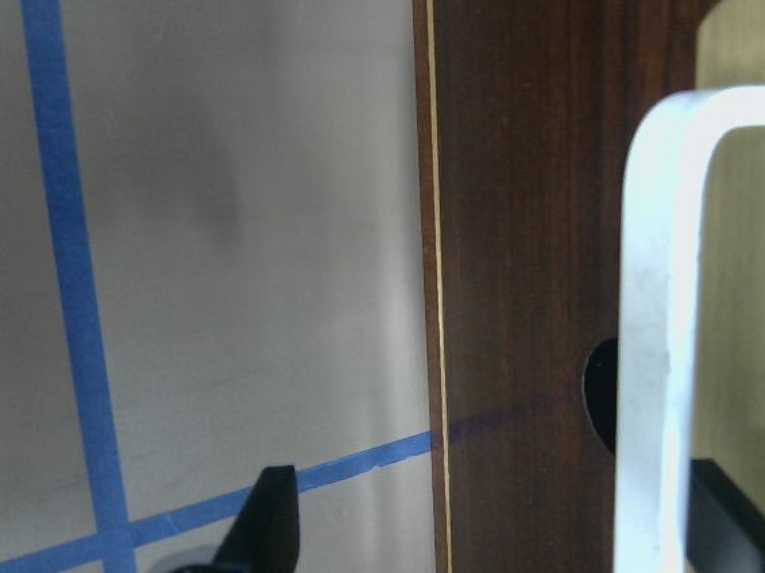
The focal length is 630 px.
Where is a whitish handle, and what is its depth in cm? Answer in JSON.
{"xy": [679, 135], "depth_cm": 11.1}
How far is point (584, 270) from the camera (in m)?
0.186
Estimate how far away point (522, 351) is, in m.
0.218
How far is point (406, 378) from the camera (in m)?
0.274
